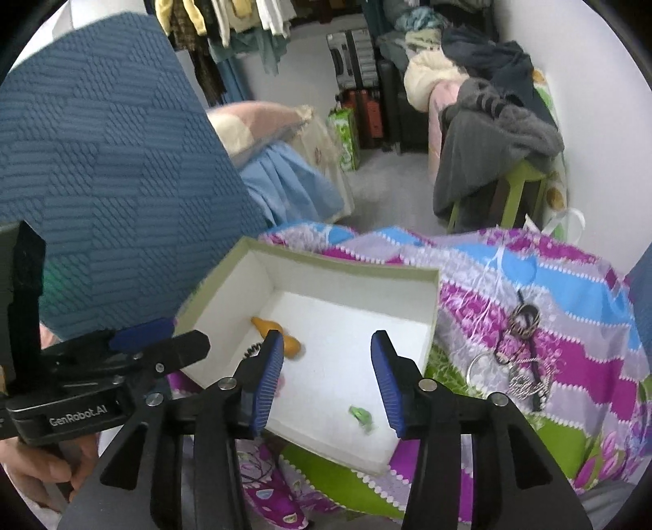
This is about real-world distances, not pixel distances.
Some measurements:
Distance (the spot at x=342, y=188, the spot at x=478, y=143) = 48.7 cm
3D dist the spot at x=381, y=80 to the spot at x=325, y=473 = 158.2 cm
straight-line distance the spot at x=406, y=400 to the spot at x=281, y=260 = 25.1 cm
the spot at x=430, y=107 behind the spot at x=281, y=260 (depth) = 53.4 cm
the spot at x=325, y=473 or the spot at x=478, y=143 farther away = the spot at x=478, y=143
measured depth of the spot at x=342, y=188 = 84.8 cm
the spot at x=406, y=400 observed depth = 6.9 cm
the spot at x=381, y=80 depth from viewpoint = 107.3 cm
